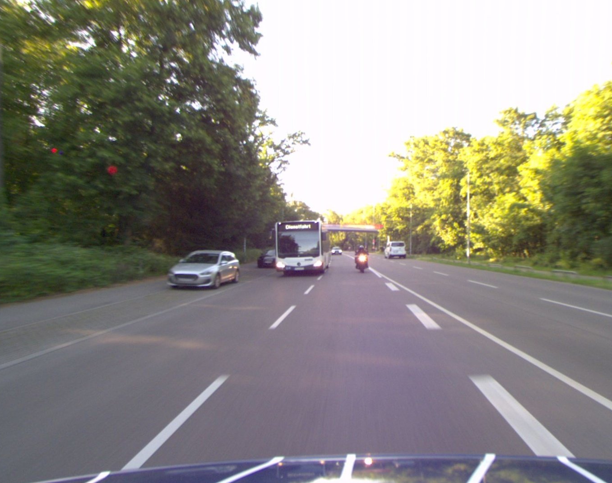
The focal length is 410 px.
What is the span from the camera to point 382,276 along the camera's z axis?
818 inches

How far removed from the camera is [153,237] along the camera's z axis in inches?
1045

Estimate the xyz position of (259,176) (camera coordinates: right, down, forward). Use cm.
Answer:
(-247, -365, 2374)

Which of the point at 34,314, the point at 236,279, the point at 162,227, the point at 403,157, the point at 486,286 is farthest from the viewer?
the point at 403,157

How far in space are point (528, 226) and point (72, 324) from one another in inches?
1129

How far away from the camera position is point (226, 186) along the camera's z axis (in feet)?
79.4

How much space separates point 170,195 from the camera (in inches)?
1070

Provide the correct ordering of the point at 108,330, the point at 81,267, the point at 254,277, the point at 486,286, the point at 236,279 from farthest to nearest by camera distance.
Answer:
the point at 254,277 → the point at 236,279 → the point at 81,267 → the point at 486,286 → the point at 108,330

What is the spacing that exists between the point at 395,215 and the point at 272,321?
7066cm

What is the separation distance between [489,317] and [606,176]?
13.9 m

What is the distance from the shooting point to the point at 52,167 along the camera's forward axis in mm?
18830

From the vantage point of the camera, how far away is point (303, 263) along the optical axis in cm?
2181

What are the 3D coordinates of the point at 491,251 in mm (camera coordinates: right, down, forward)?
(19408, 1076, 40638)

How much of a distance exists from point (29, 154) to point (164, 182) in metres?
5.61

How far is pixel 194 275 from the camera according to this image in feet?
51.2

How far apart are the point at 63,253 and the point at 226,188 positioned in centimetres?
982

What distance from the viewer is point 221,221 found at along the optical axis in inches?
1132

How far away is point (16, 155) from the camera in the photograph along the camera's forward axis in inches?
756

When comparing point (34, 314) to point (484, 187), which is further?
point (484, 187)

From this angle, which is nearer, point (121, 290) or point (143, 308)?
point (143, 308)

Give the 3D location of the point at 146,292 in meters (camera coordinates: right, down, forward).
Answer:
(-5.70, 1.89, 15.72)

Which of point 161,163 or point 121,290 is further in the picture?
point 161,163

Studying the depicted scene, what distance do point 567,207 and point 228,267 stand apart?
1676 centimetres
